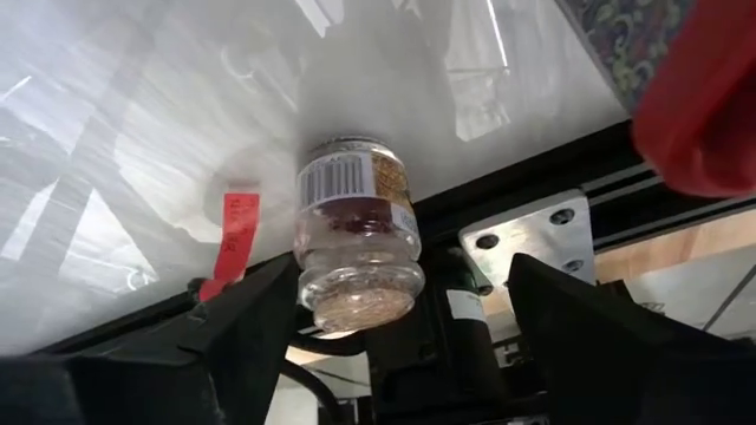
camera-nearest of the small round jar at [358, 230] and the red tag at [234, 236]:
small round jar
straight-line distance the small round jar at [358, 230] to the red tag at [234, 236] (inches):
3
